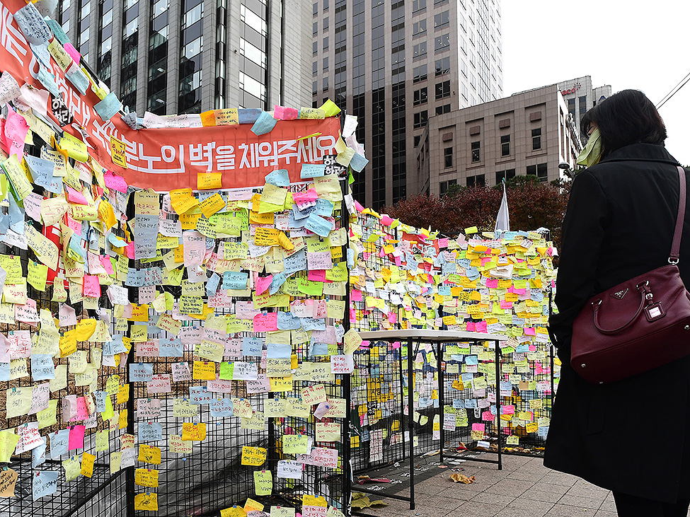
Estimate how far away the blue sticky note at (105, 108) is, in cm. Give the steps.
Opposite edges: (98, 115), (118, 98)
Real size ≈ 15.3 cm
Apparent size = √((118 - 98)² + (115 - 98)²) = 26 px
Focal length ≈ 520 px
Depth = focal length · real size / apparent size = 520 · 15.3 / 26 = 306.0 cm
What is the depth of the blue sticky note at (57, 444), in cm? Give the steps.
Opposite edges: (58, 430), (58, 459)
Real size ≈ 13.9 cm
Apparent size = 459 - 430 = 29 px
Depth = focal length · real size / apparent size = 520 · 13.9 / 29 = 249.2 cm
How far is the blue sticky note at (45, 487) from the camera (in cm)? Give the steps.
Opposite edges: (36, 471), (36, 499)
Real size ≈ 13.0 cm
Apparent size = 499 - 471 = 28 px
Depth = focal length · real size / apparent size = 520 · 13.0 / 28 = 241.4 cm
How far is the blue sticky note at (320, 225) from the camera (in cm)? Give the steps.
Opposite edges: (306, 219), (329, 231)
Real size ≈ 16.2 cm
Apparent size = √((329 - 306)² + (231 - 219)²) = 26 px
Depth = focal length · real size / apparent size = 520 · 16.2 / 26 = 324.0 cm
